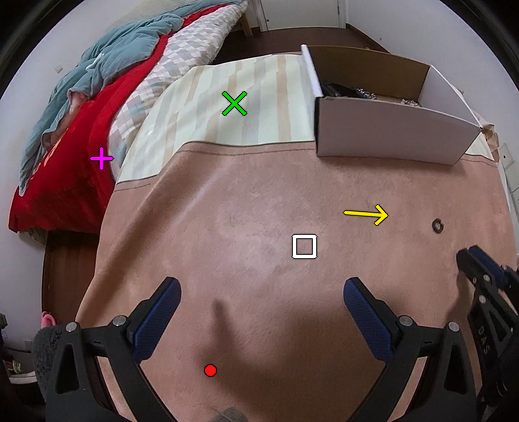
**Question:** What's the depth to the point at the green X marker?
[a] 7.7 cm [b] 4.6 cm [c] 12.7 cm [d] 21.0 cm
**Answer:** d

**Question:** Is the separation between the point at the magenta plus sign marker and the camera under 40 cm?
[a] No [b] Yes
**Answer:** b

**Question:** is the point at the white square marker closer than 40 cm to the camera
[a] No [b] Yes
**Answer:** b

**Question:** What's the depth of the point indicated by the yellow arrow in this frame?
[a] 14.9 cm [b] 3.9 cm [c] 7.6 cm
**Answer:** a

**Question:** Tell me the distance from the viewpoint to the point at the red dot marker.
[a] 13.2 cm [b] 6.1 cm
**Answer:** a

